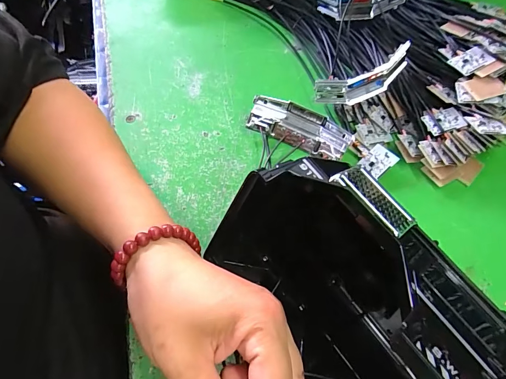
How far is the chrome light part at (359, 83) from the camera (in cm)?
32.3
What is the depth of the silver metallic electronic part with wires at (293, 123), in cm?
32.3
